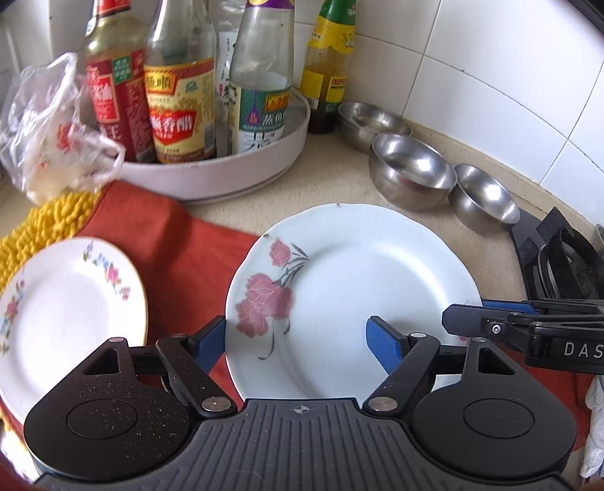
Query: What distance is the surface at (194,178) from the camera at? A rough figure will do.
Result: The depth is 247 millimetres.
Query: Is the surface at (96,413) further back in the scene than the surface at (133,202)?
Result: no
Query: How far away does the surface at (250,38) sit from the point where this was shot? A rough figure will do.
Result: Somewhere near 181 millimetres.
Query: Is it the case that the surface at (433,129) is closer to the camera than the surface at (454,68)?
Result: no
Query: In this picture, how far from the camera is the surface at (130,117)? A rough figure will do.
Result: 204 millimetres from the camera.
